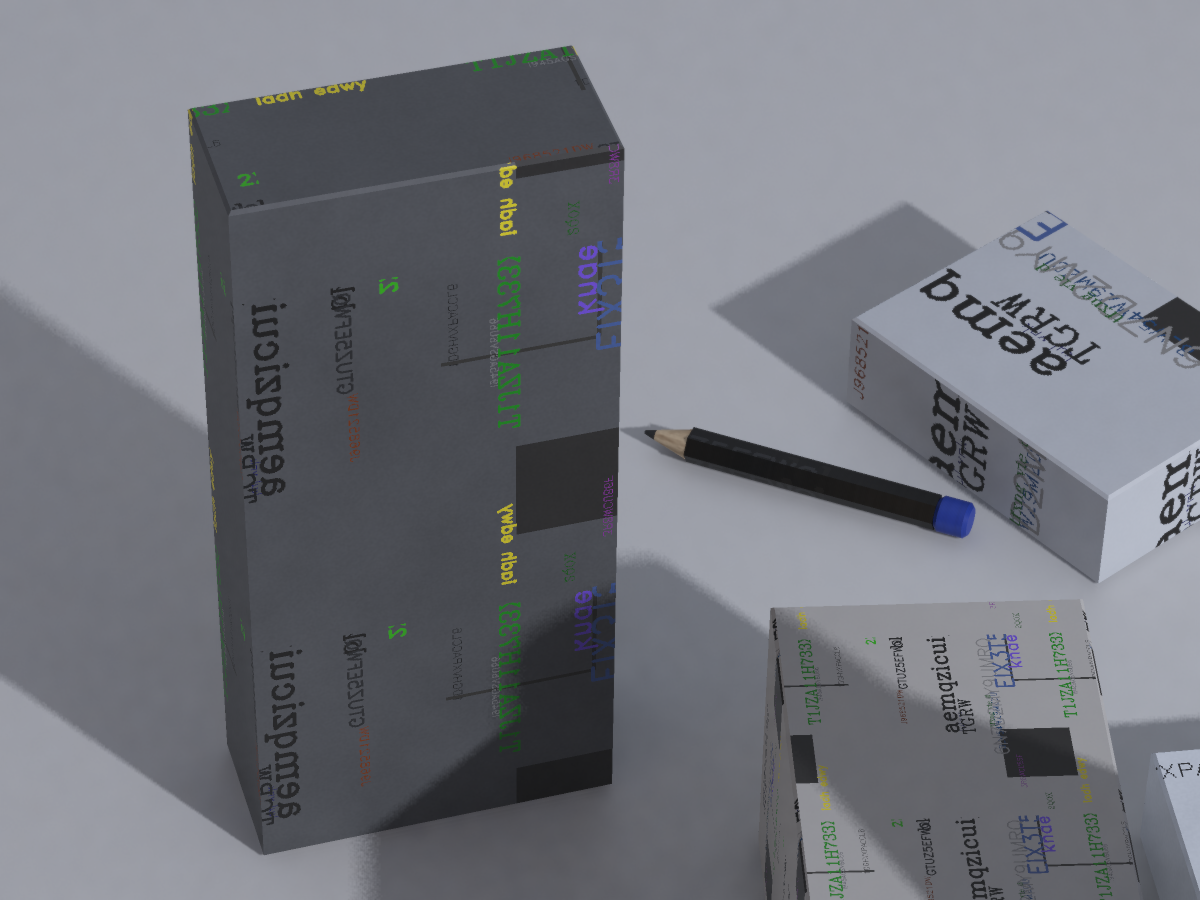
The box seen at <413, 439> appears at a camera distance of 91.4 cm.
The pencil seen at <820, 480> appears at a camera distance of 107.1 cm.
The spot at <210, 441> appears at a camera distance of 94.4 cm.
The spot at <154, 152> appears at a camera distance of 118.1 cm.
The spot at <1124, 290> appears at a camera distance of 109.5 cm.
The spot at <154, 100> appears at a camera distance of 119.8 cm.
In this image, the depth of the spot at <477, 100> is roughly 89.0 cm.
